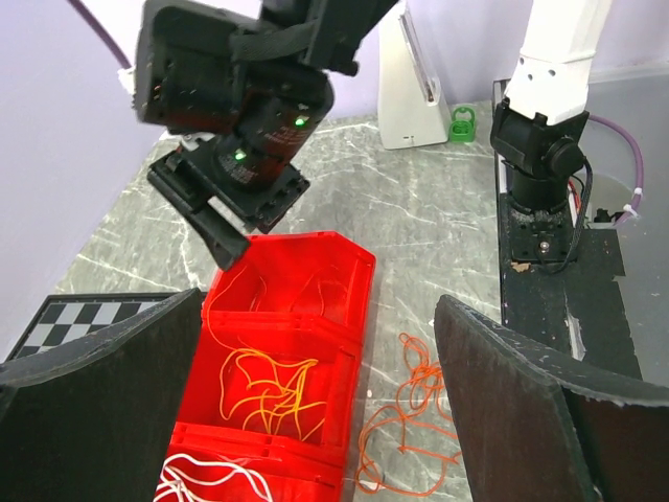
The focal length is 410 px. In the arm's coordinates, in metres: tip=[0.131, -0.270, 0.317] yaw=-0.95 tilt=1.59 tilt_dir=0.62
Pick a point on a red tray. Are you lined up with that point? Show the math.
Red tray: pixel (319, 274)
Spot straight below the gripper: (418, 484)
Gap right in the image ≈ -0.098 m
Gap up in the image ≈ 0.248 m
Image right, in the arm's axes = (cos(yaw), sin(yaw)) = (cos(-0.95), sin(-0.95)) = (0.582, -0.813)
Image up, in the arm's axes = (-sin(yaw), cos(yaw)) = (0.813, 0.582)
Move = gap right · image right + gap up · image up = -0.098 · (0.582, -0.813) + 0.248 · (0.813, 0.582) = (0.145, 0.224) m
Goal = tip + move = (0.131, -0.270) + (0.145, 0.224) = (0.276, -0.046) m
Length of the move = √(0.145² + 0.224²) = 0.267 m
Lined up (within 0.02 m)? 0.267 ≥ 0.02, so no
